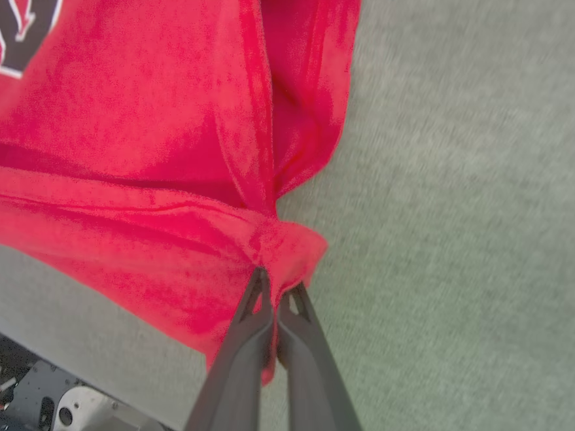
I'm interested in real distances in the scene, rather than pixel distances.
For the log: distance between pixel <219, 174> and pixel <61, 423>? 464mm.
Between pixel <37, 85> and pixel <16, 11>, how far is it? 39mm.
Distance of pixel <440, 193> from the lens? 122mm.
Camera-to-pixel <16, 11> range? 148mm.
